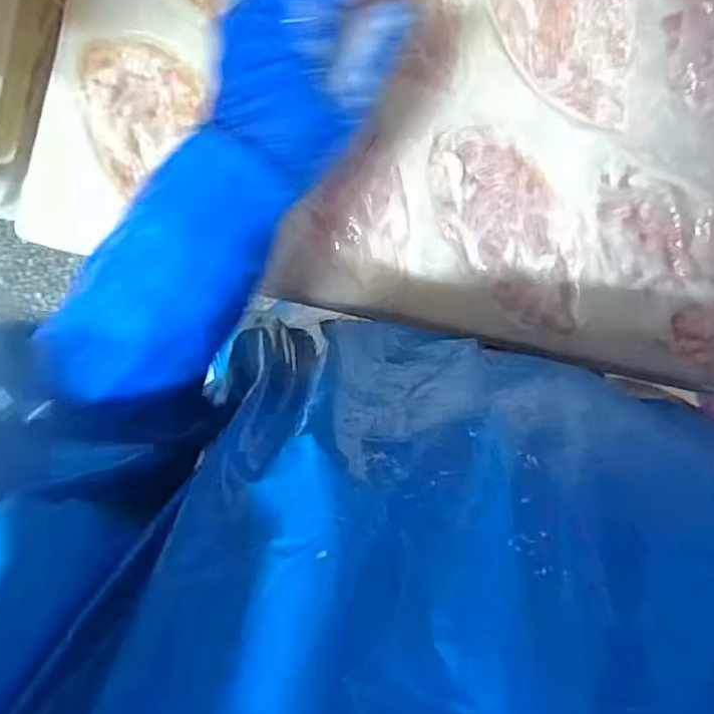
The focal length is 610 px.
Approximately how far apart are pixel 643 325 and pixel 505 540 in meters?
0.258

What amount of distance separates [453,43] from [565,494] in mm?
294

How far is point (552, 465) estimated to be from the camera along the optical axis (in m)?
0.229

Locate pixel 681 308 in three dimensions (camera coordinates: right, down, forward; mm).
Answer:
(217, -33, 392)

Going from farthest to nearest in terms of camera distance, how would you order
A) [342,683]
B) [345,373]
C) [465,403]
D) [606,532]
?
[345,373] > [465,403] > [606,532] > [342,683]

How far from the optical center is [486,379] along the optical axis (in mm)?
294

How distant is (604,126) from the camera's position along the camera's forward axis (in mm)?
374

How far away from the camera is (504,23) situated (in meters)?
0.367

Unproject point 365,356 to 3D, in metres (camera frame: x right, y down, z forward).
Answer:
(0.006, -0.001, 0.333)

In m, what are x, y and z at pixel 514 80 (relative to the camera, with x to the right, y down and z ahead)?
(0.102, -0.179, 0.373)

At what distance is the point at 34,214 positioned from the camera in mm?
390

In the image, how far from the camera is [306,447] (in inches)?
9.30

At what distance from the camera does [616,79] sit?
1.203 ft

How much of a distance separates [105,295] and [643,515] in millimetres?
241

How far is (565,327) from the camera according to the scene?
0.394 m

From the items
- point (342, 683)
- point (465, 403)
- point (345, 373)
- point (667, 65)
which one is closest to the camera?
point (342, 683)

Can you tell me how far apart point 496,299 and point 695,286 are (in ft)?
0.434

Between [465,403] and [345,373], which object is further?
[345,373]

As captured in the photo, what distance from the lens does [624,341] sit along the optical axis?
398 millimetres

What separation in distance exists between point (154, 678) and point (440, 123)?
1.077ft

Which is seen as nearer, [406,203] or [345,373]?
[345,373]

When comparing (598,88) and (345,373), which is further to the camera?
(598,88)

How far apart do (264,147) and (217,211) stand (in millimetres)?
38
